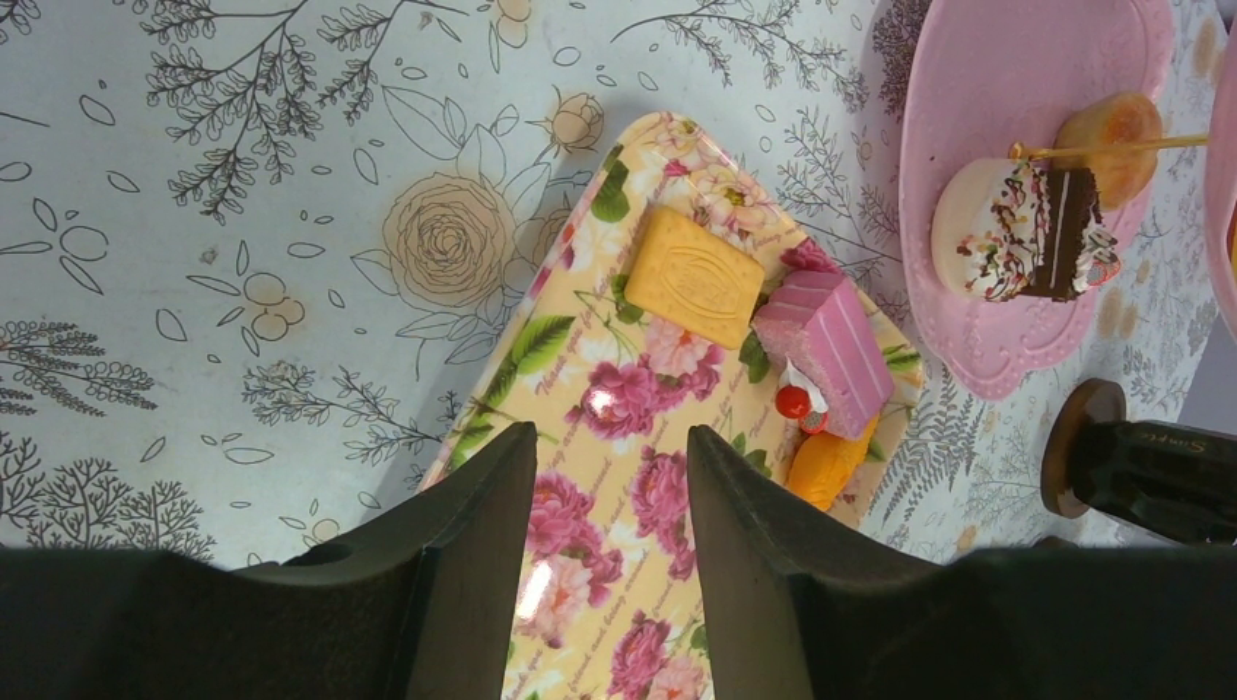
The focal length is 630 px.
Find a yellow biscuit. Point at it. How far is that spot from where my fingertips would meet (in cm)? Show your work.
Where the fingertips would meet: at (612, 436), depth ≈ 14.9 cm
Yellow biscuit: at (695, 277), depth ≈ 22.2 cm
Ahead = object depth − fingertip depth = 22.2 − 14.9 = 7.3 cm
Right of the fingertips ≈ 2.8 cm
Down from the fingertips ≈ -4.7 cm
Straight-line distance = √(ahead² + right² + down²) = √(7.3² + 2.8² + (-4.7)²) = 9.1 cm
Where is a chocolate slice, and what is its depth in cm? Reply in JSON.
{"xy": [1069, 236], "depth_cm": 33.4}
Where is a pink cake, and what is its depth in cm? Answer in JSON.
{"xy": [824, 343], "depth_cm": 23.9}
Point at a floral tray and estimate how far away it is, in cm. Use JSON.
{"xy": [642, 394], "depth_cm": 23.0}
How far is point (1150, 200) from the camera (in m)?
0.458
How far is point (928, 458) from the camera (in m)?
0.360
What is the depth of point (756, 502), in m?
0.094
